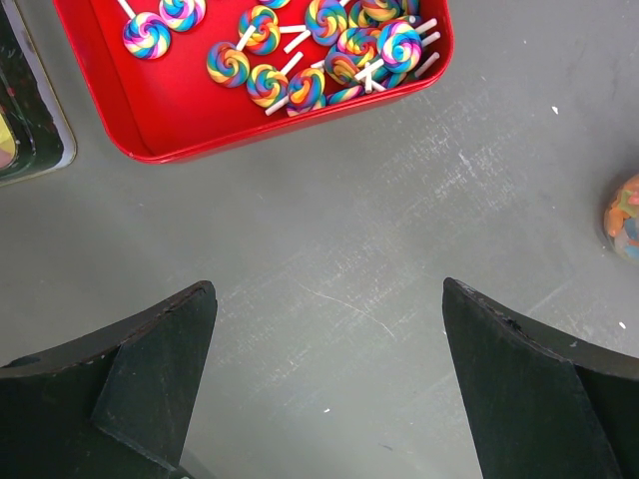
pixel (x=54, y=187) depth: 24.6 cm
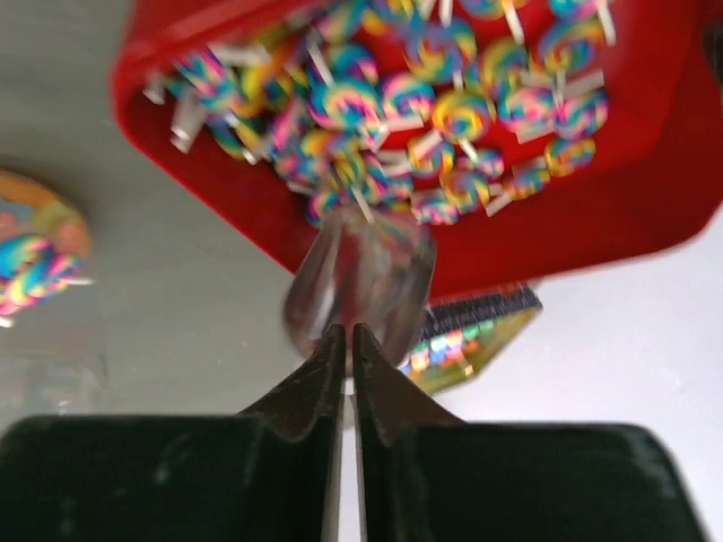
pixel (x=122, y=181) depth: 20.3 cm
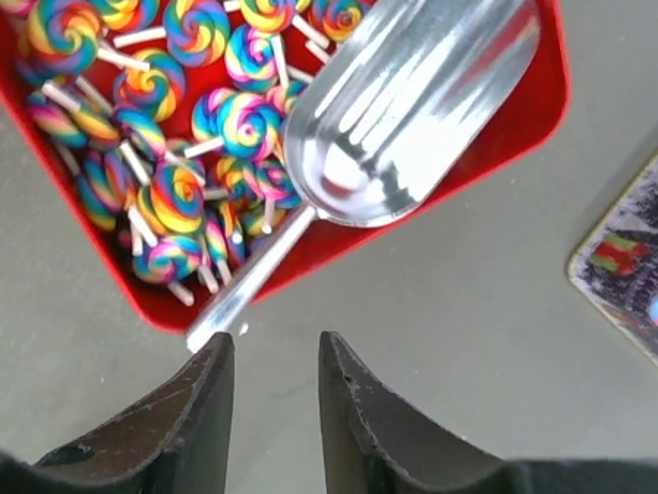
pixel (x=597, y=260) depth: 32.3 cm
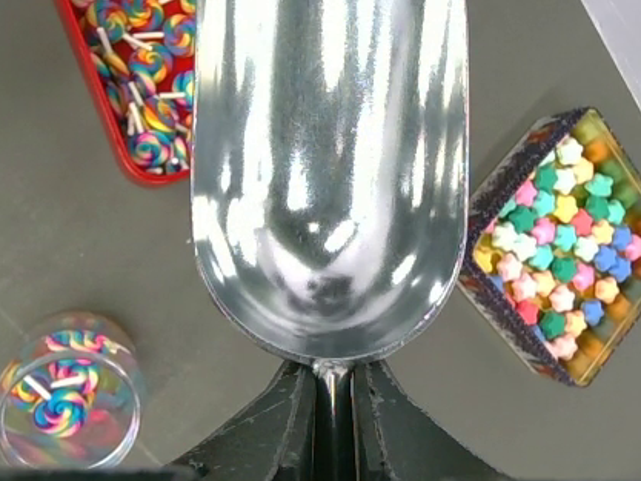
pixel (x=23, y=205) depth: 38.8 cm
